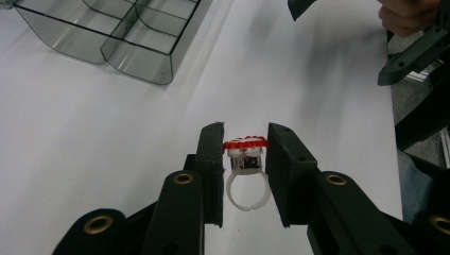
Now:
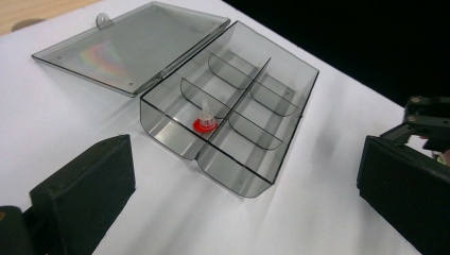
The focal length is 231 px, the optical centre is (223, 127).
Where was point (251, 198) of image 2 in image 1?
[171, 83]
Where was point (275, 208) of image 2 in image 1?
[202, 91]
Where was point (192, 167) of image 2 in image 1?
[109, 71]
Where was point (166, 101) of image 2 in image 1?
[70, 15]
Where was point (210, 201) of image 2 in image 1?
[131, 96]
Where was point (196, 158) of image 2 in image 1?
[106, 59]
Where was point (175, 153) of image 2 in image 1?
[88, 62]
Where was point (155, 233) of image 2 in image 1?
[77, 131]
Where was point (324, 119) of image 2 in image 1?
[259, 2]
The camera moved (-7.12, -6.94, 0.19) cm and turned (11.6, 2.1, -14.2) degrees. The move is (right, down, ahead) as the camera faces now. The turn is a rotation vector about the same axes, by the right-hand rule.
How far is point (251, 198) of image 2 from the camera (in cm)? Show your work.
Same point in image 1: (171, 83)
Lens distortion: small
With the camera's turn undone = (171, 83) rotated by (-11.6, -2.1, 14.2) degrees = (170, 117)
Shift in x = 170 - 251 = -81 px
Pixels from centre = 170 - 223 = -53 px
Depth = (focal length · move right - pixels from centre · move ahead) / shift = (231 · (-7.12) - (-53) · 0.19) / (-81) = (-1644.72 - (-10.07)) / (-81) = -1634.65 / (-81) = 20.2 cm
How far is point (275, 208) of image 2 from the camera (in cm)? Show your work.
Same point in image 1: (202, 91)
Lens distortion: small
With the camera's turn undone = (202, 91) rotated by (-11.6, -2.1, 14.2) degrees = (197, 133)
Shift in x = 197 - 275 = -78 px
Pixels from centre = 197 - 223 = -26 px
Depth = (focal length · move right - pixels from centre · move ahead) / shift = (231 · (-7.12) - (-26) · 0.19) / (-78) = (-1644.72 - (-4.94)) / (-78) = -1639.78 / (-78) = 21.0 cm
